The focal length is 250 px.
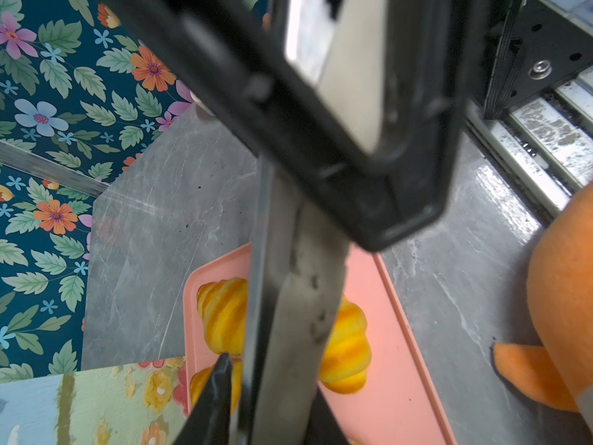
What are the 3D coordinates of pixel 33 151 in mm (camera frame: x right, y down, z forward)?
(-622, -158, 508)

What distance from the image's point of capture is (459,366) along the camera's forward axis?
0.210 meters

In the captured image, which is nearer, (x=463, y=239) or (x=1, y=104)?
(x=463, y=239)

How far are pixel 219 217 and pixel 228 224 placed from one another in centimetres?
2.5

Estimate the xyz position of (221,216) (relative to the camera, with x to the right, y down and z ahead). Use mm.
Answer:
(-118, -8, 370)

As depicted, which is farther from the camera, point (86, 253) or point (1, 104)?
point (86, 253)

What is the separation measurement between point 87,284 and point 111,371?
389mm

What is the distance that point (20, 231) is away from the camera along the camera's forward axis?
0.457 metres

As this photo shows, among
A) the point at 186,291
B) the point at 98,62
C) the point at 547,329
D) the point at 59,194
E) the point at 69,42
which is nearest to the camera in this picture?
the point at 547,329

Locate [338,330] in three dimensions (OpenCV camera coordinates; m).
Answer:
(0.033, 0.083, 0.211)

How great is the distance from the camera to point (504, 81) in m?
0.236

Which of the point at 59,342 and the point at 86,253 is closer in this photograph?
the point at 59,342

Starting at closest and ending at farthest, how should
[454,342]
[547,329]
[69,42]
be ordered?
1. [547,329]
2. [454,342]
3. [69,42]

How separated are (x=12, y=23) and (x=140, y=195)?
31.6 cm

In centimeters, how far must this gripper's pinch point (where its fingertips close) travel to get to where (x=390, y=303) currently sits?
17.7

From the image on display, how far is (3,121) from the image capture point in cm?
43.7

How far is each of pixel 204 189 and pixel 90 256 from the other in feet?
1.252

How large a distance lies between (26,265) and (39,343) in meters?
0.155

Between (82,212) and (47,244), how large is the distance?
12.1 centimetres

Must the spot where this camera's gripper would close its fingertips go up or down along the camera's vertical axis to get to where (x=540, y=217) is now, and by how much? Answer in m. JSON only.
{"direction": "up", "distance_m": 0.055}

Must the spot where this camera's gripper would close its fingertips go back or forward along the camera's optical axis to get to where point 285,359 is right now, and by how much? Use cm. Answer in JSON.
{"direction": "back", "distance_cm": 4.1}

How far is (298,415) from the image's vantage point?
0.057m

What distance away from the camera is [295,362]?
5.2 cm

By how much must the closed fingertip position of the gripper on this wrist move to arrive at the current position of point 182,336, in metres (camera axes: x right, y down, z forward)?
(-0.152, 0.104, 0.249)

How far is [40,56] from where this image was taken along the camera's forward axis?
0.387 meters

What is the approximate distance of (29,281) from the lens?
440 mm

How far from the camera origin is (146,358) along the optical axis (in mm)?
363
